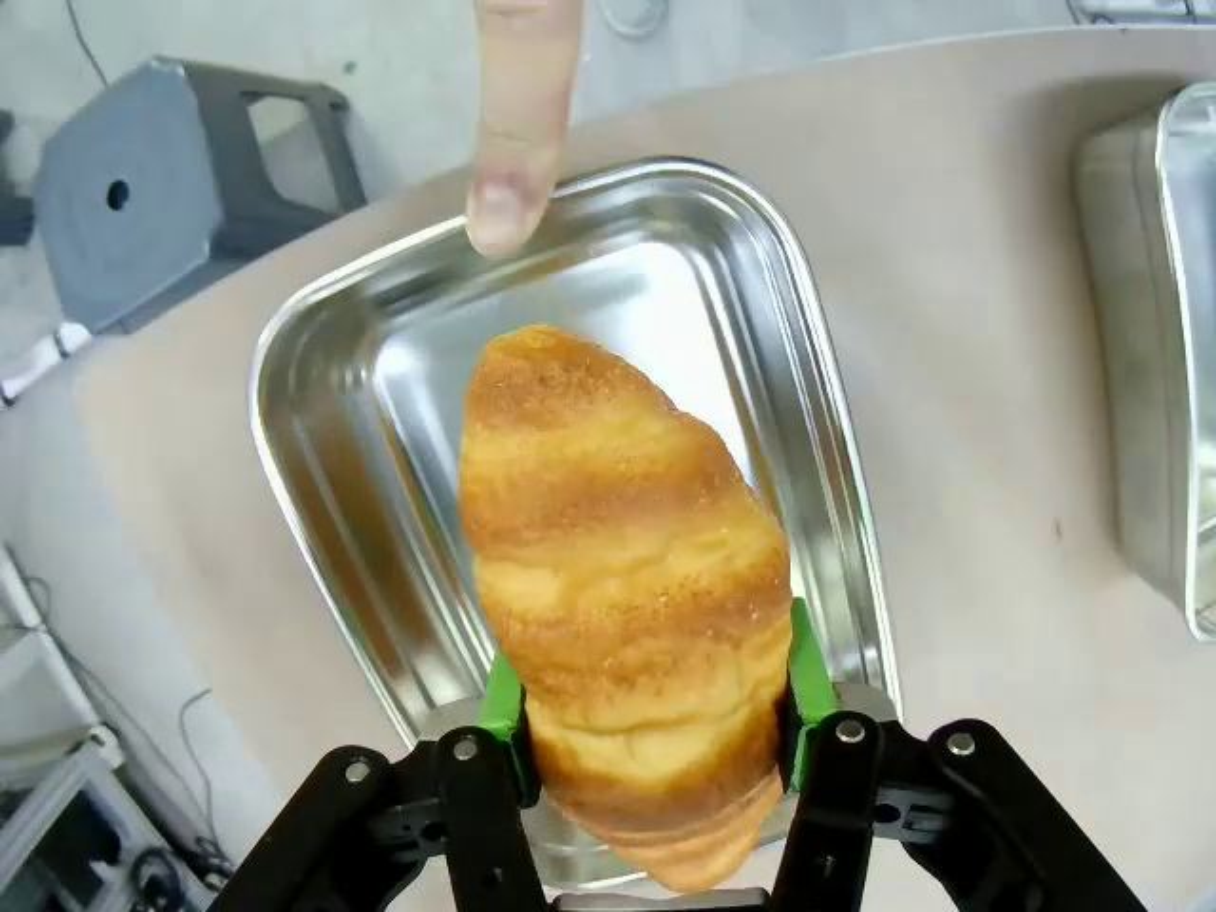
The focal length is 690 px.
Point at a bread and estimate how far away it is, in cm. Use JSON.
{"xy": [627, 591], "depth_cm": 11.1}
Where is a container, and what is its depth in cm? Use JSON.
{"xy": [646, 323], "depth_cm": 19.3}
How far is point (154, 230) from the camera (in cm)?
58.6
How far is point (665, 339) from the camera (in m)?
0.195
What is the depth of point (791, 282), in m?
0.136
